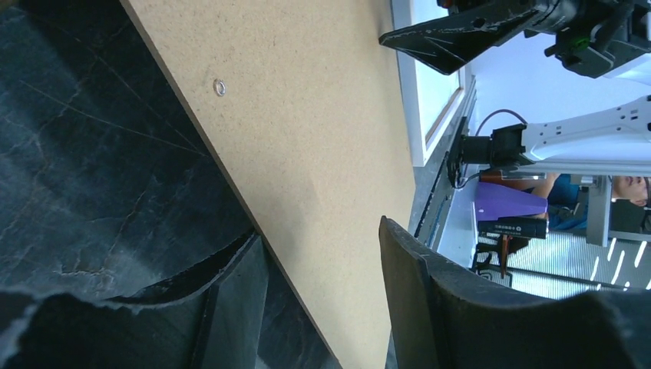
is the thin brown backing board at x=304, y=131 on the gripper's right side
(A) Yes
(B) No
B
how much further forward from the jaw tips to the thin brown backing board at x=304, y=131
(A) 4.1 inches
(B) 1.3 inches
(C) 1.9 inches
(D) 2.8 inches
D
